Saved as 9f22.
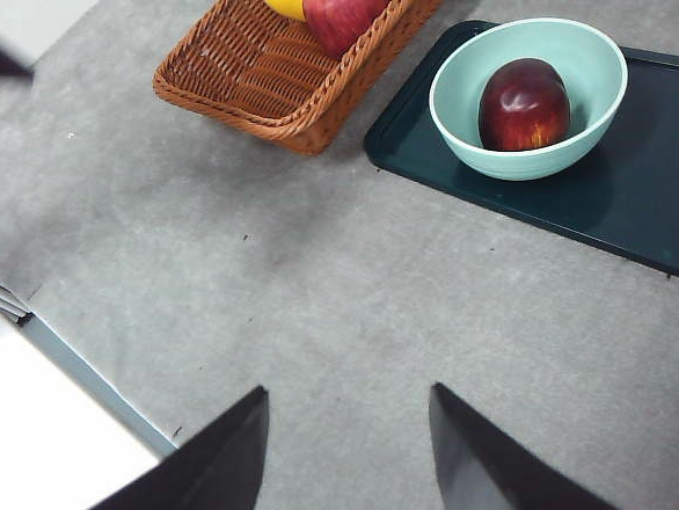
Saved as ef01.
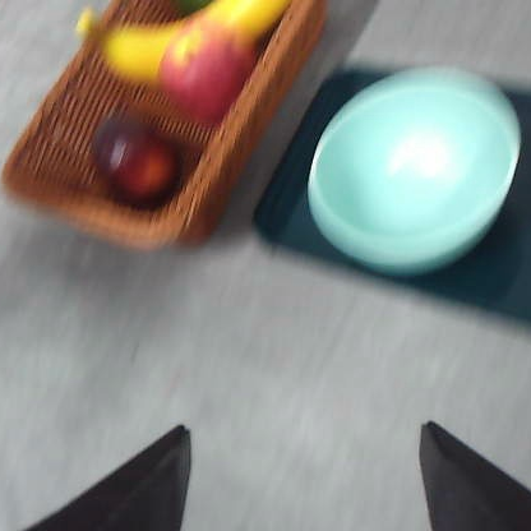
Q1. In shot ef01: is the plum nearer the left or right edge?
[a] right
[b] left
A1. b

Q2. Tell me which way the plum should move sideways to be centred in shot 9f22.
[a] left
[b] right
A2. a

